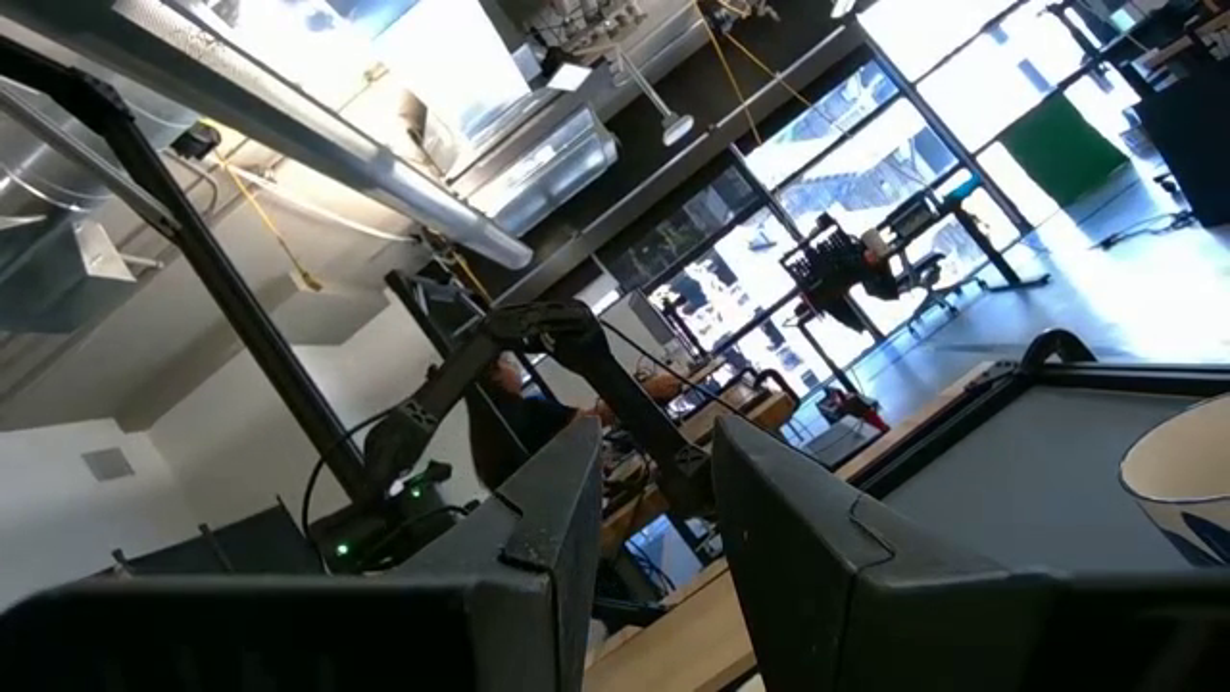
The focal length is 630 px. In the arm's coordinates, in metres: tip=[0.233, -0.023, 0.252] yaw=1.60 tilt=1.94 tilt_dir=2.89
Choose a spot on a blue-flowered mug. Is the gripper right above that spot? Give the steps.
Blue-flowered mug: pixel (1177, 462)
Spot straight below the gripper: below the image
Offset right in the image ≈ 0.183 m
Offset up in the image ≈ 0.166 m
Image right, in the arm's axes = (cos(yaw), sin(yaw)) = (cos(1.60), sin(1.60)) = (-0.029, 1.000)
Image up, in the arm's axes = (-sin(yaw), cos(yaw)) = (-1.000, -0.029)
Move = offset right × image right + offset up × image up = 0.183 × (-0.029, 1.000) + 0.166 × (-1.000, -0.029) = (-0.171, 0.178) m
New position = tip + move = (0.233, -0.023) + (-0.171, 0.178) = (0.062, 0.155) m
Distance to move = √((-0.171)² + 0.178²) = 0.247 m
Lined up (within 0.02 m)? 0.247 ≥ 0.02, so no
